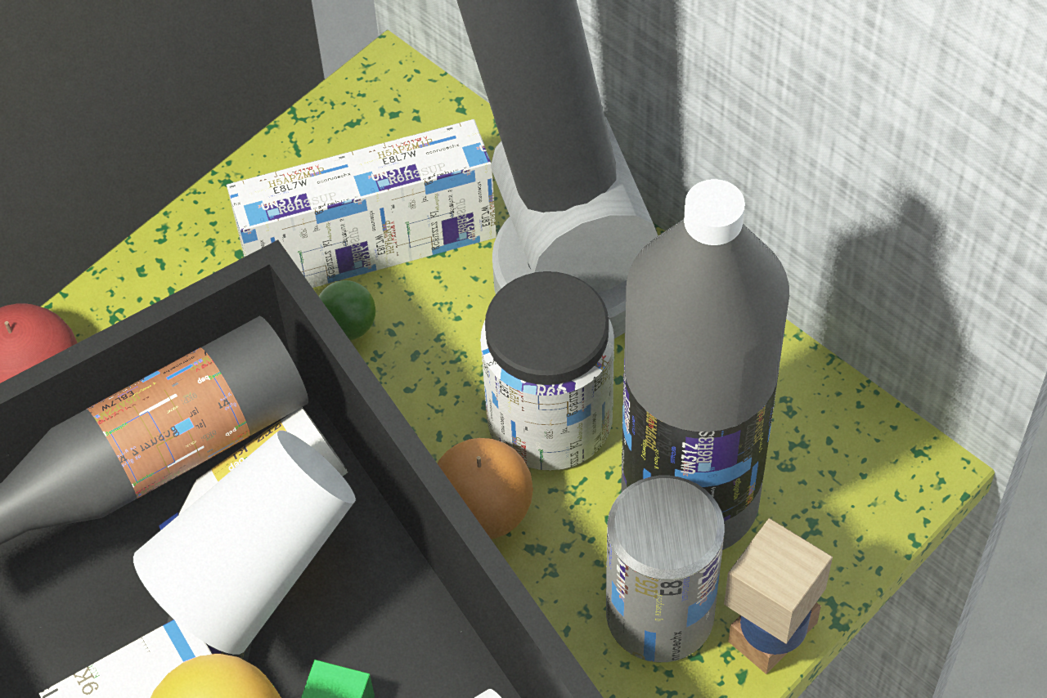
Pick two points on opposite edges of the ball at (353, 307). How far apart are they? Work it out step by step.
Actual size: about 3.8 cm
Edges: (335, 282), (368, 329)
Apparent size = sqrt((368 - 335)^2 + (329 - 282)^2) = 57 px
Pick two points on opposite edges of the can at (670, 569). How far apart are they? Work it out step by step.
Actual size: about 6.4 cm
Edges: (607, 568), (719, 570)
Apparent size = sqrt((719 - 607)^2 + (570 - 568)^2) = 112 px
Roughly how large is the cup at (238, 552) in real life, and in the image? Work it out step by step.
Actual size: about 12.5 cm
Edges: (173, 618), (329, 462)
Apparent size = sqrt((329 - 173)^2 + (618 - 462)^2) = 221 px
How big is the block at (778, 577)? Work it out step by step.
Actual size: about 5.8 cm
Edges: (751, 621), (803, 539)
Apparent size = sqrt((803 - 751)^2 + (621 - 539)^2) = 97 px
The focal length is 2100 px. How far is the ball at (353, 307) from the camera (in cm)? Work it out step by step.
Distance from the camera = focal length * actual size / apparent size = 2100 * 3.8 / 57 = 140.0 cm
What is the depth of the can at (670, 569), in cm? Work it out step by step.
Distance from the camera = focal length * actual size / apparent size = 2100 * 6.4 / 112 = 120.0 cm
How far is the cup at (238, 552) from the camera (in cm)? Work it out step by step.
Distance from the camera = focal length * actual size / apparent size = 2100 * 12.5 / 221 = 118.8 cm
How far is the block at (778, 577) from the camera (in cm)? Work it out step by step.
Distance from the camera = focal length * actual size / apparent size = 2100 * 5.8 / 97 = 125.6 cm
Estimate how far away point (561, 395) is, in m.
1.257
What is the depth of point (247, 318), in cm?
131.5
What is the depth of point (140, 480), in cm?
120.7
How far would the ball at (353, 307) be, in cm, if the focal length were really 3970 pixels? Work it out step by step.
Distance from the camera = focal length * actual size / apparent size = 3970 * 3.8 / 57 = 264.7 cm
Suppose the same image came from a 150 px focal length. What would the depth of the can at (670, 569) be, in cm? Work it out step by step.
Distance from the camera = focal length * actual size / apparent size = 150 * 6.4 / 112 = 8.6 cm
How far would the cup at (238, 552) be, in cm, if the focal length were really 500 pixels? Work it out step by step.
Distance from the camera = focal length * actual size / apparent size = 500 * 12.5 / 221 = 28.3 cm
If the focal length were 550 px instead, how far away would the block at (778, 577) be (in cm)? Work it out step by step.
Distance from the camera = focal length * actual size / apparent size = 550 * 5.8 / 97 = 32.9 cm
